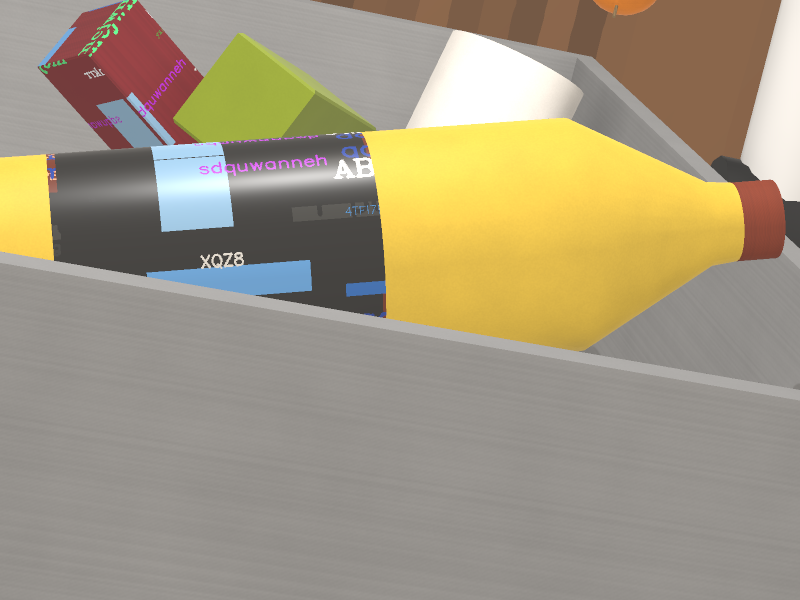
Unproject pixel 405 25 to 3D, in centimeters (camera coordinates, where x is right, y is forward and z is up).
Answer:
(0.3, 130.5, 15.3)

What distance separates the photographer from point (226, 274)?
0.820 metres

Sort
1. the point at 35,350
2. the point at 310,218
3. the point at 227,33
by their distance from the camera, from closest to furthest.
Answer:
1. the point at 35,350
2. the point at 310,218
3. the point at 227,33

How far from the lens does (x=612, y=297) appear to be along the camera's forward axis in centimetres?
85.1

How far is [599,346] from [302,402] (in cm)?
47.4

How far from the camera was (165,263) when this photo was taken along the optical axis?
0.817 meters

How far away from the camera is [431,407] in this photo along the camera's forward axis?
74.2cm

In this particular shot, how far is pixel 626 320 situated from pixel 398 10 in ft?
10.730

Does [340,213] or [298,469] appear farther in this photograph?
[340,213]

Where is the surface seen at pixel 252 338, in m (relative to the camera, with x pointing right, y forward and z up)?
(-0.046, 0.726, -0.012)

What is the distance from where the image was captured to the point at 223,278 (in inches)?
32.29

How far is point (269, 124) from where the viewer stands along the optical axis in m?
1.047

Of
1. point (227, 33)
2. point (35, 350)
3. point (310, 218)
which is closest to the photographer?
point (35, 350)

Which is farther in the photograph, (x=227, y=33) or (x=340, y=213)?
(x=227, y=33)

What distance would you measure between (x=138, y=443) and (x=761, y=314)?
33.9cm

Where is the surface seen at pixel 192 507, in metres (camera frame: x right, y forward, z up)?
(-0.065, 0.740, -0.065)

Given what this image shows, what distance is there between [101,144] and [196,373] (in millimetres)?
593

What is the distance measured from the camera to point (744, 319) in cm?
99.3

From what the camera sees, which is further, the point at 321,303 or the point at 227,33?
the point at 227,33

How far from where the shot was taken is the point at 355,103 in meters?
1.314

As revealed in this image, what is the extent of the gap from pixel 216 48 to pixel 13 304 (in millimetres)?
599

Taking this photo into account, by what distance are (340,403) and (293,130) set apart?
33.5 centimetres

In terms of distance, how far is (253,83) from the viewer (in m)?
1.051
